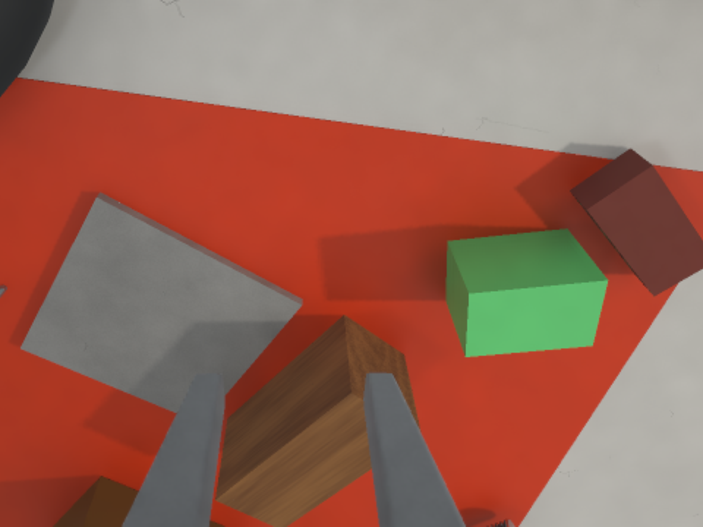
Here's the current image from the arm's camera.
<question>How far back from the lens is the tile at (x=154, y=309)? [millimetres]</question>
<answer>roughly 249 mm</answer>
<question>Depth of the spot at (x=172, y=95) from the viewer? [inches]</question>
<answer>roughly 7.9 in</answer>
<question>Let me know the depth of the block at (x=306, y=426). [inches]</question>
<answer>roughly 9.2 in</answer>
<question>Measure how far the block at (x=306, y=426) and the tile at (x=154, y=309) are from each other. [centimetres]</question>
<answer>roughly 9.0 cm</answer>
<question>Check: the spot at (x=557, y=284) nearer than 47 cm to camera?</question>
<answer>yes</answer>
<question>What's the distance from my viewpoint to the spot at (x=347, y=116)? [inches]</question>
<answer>roughly 8.3 in</answer>
